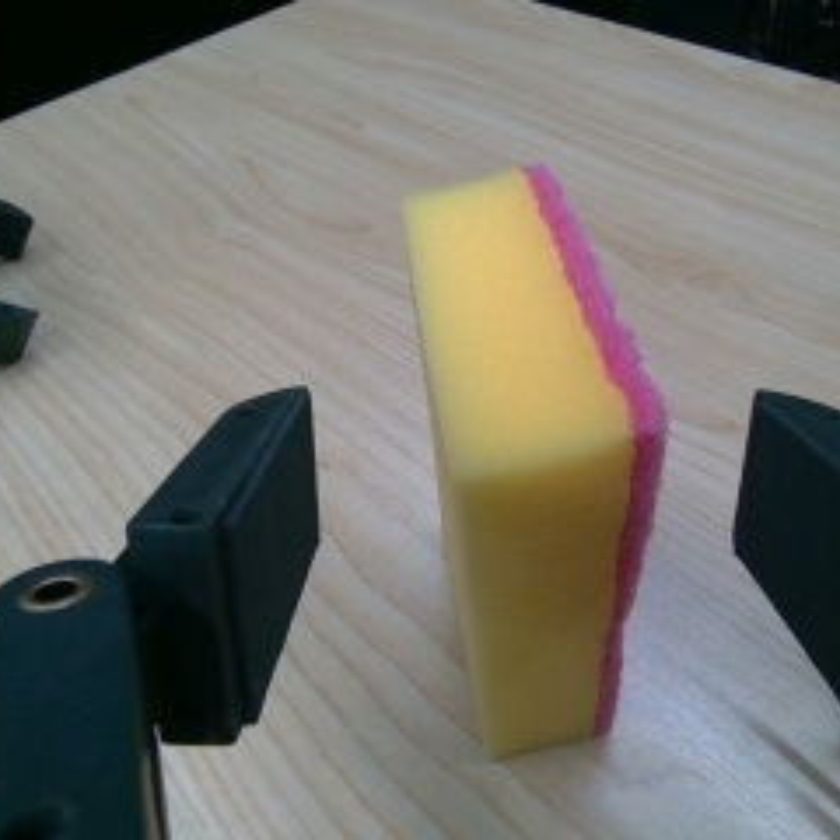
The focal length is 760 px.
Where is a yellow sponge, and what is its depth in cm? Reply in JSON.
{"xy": [544, 397], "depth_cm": 10.2}
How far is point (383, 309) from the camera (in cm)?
28.8
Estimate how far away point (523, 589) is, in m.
0.119
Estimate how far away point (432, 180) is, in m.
0.347
